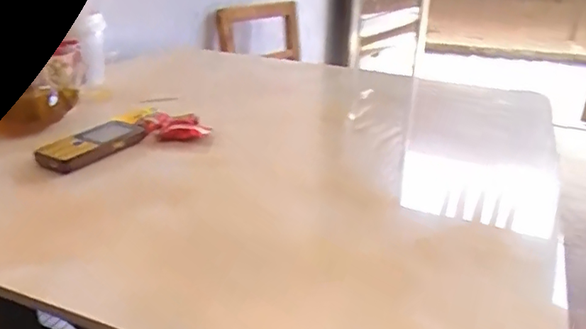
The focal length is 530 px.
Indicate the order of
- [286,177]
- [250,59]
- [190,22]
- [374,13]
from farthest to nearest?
[374,13]
[190,22]
[250,59]
[286,177]

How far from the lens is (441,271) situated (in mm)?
419

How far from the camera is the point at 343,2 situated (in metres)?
2.233

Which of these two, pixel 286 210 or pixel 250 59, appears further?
pixel 250 59

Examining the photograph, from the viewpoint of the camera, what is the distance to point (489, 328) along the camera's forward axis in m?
0.344

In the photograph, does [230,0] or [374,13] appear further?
[374,13]

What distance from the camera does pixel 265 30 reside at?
1.584 meters

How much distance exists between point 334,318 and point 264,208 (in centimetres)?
12.4

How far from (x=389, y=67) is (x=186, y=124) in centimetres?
201.7

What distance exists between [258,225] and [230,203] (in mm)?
41

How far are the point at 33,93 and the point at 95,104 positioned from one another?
0.132m

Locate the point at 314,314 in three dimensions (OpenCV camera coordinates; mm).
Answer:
(19, 131, 459)

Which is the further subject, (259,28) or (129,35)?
(259,28)

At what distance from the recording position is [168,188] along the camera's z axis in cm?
57.6

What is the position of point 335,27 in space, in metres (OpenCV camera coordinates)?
(0.191, -0.611, 2.342)

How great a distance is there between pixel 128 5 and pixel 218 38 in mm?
282

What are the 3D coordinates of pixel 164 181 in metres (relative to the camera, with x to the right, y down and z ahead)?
(-0.145, 0.019, 0.594)

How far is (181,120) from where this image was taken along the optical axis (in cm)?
70.2

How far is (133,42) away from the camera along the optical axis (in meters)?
1.098

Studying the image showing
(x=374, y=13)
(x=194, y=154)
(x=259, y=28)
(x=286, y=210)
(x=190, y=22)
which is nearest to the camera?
(x=286, y=210)

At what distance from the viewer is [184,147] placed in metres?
0.665

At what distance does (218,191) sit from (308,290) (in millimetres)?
146

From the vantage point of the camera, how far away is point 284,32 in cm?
156.1
